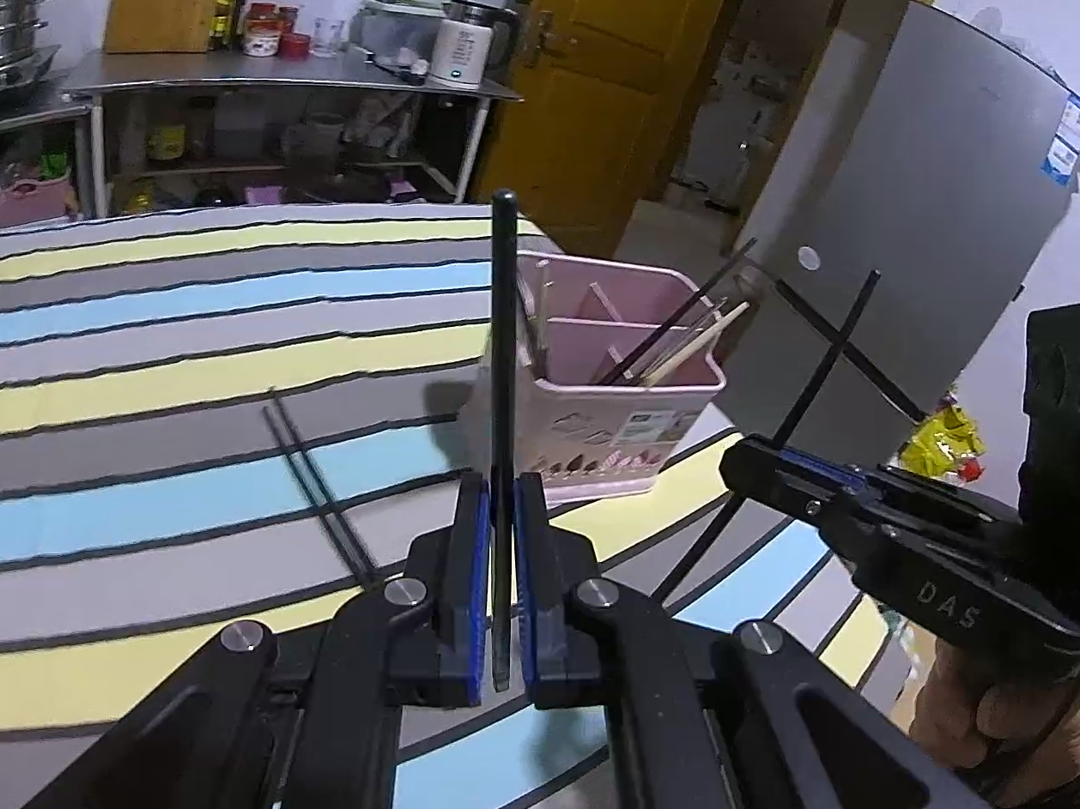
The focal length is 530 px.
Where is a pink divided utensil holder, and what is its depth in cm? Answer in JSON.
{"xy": [598, 442], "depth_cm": 33.7}
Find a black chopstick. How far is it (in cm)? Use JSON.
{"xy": [322, 500], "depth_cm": 31.0}
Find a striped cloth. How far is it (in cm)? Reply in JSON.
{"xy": [79, 492], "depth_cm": 24.5}
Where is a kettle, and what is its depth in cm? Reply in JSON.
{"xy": [479, 35], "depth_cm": 118.3}
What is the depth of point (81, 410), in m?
0.287
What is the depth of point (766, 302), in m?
1.170
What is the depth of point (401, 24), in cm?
127.3
